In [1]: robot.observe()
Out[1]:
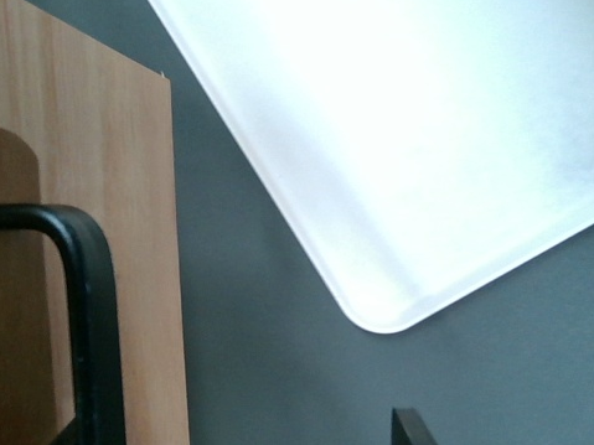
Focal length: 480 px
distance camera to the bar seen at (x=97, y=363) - 11.5 cm
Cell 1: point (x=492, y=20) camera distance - 33.9 cm
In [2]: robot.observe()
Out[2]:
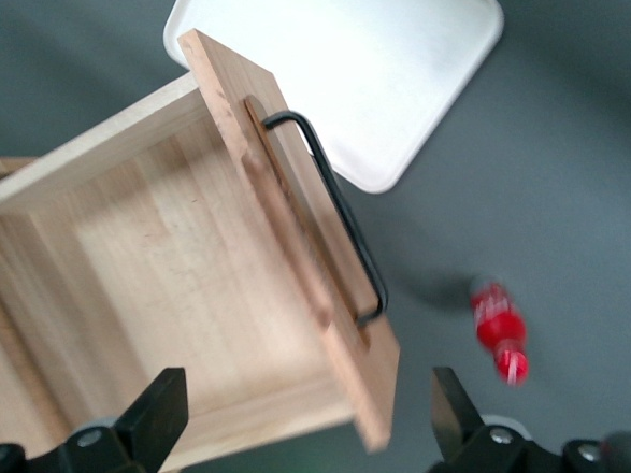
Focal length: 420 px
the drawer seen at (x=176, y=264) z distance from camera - 38.5 cm
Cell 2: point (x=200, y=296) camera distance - 38.4 cm
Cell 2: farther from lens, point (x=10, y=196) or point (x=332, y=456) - point (x=332, y=456)
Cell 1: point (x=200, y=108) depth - 40.4 cm
